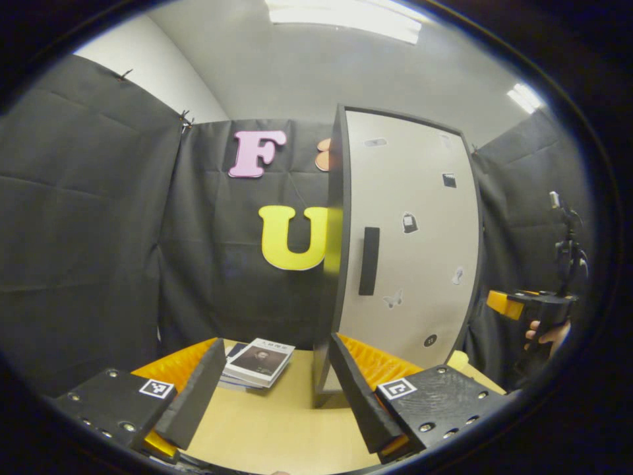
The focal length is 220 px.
depth from camera for the surface at [301, 306]
Report lengths in millimeters. A rough figure will do. Write numbers in words.
Answer: Eight hundred thirty-eight millimetres.
What's the range from the camera to the surface at [209, 158], in millimeters? A rough figure will do. Write numbers in words.
Answer: Eight hundred ninety-three millimetres.
Figure out whether the surface at [239, 379] or the surface at [147, 322] is nearer the camera.
Answer: The surface at [239, 379].
Tell me the distance from the viewpoint to the surface at [184, 130]. Report lengths in millimeters. A rough figure will do. Write numbers in words.
Answer: Eight hundred ninety-two millimetres.
